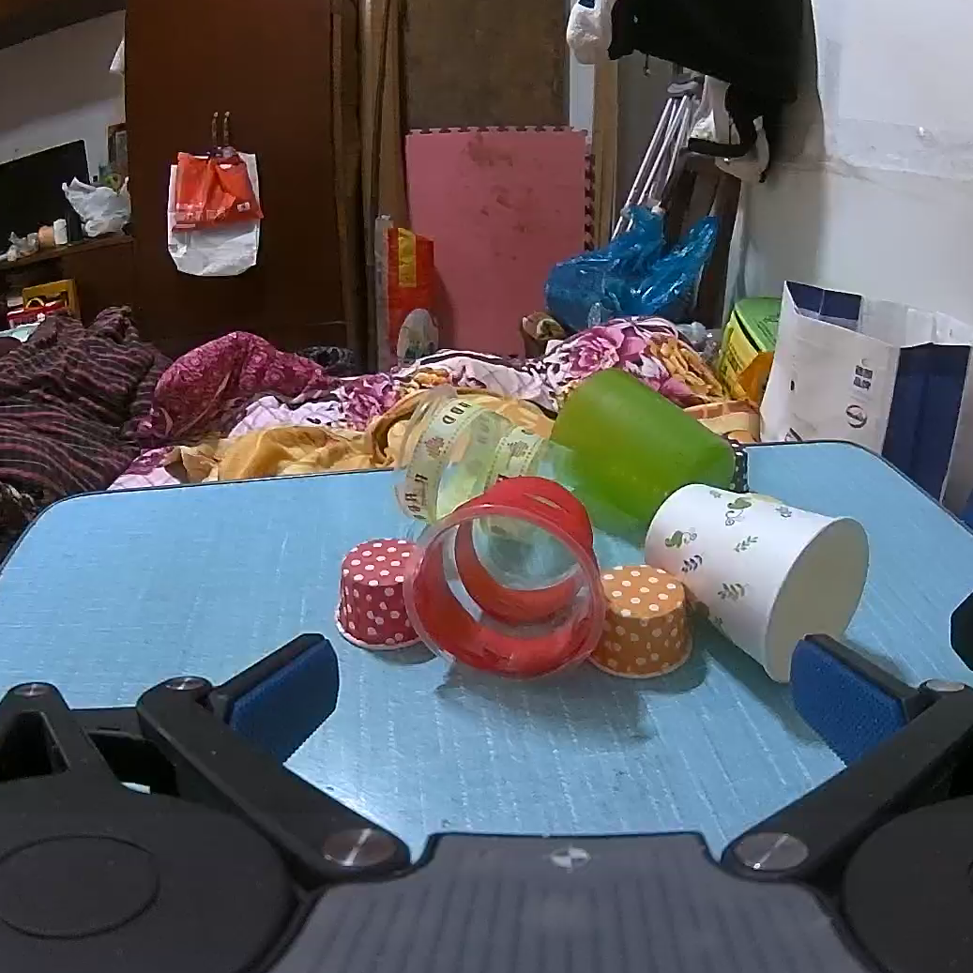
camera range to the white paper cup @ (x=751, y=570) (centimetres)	26
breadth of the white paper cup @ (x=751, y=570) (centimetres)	6
